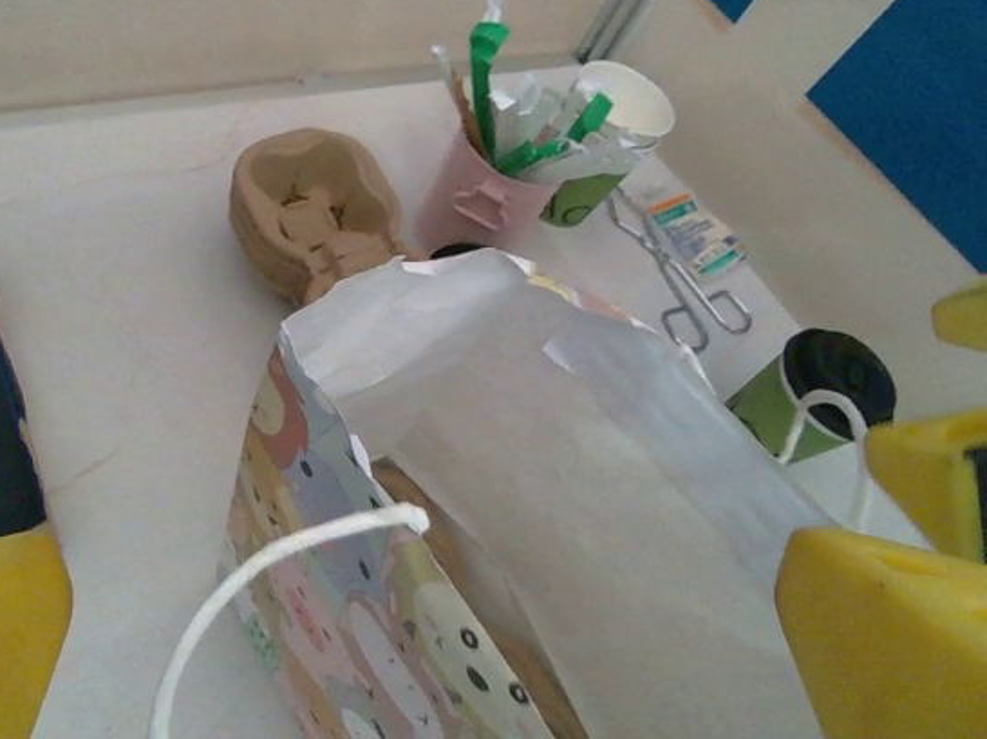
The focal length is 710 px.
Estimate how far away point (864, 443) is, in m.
0.190
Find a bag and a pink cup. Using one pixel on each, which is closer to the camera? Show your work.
Bag: at (622, 521), depth: about 31.2 cm
Pink cup: at (478, 206), depth: about 54.2 cm
Compare the depths: 31.2 < 54.2
Closer: bag
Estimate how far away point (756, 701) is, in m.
0.291
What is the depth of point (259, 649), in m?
0.383
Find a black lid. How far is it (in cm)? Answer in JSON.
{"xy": [819, 358], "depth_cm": 50.5}
